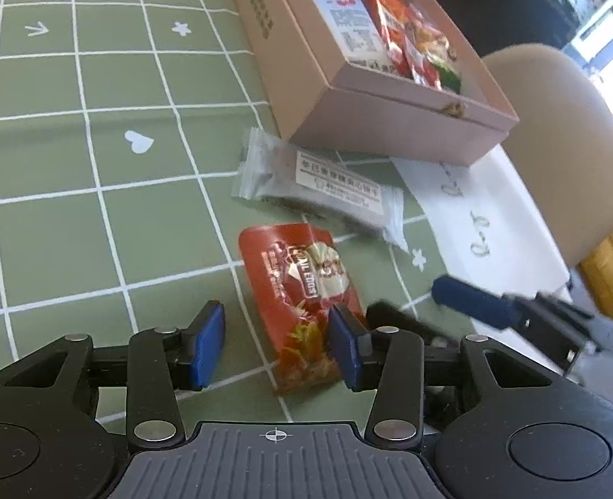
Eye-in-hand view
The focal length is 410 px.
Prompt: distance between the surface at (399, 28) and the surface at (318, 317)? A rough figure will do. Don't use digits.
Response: twenty-seven centimetres

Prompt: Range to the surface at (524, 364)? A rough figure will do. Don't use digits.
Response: eight centimetres

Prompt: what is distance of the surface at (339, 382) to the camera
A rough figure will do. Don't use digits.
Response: nineteen centimetres

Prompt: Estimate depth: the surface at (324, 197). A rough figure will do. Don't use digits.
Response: twenty-two centimetres

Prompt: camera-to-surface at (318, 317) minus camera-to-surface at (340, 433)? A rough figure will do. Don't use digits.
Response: eight centimetres

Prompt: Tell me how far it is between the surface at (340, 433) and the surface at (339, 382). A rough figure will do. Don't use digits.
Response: thirteen centimetres

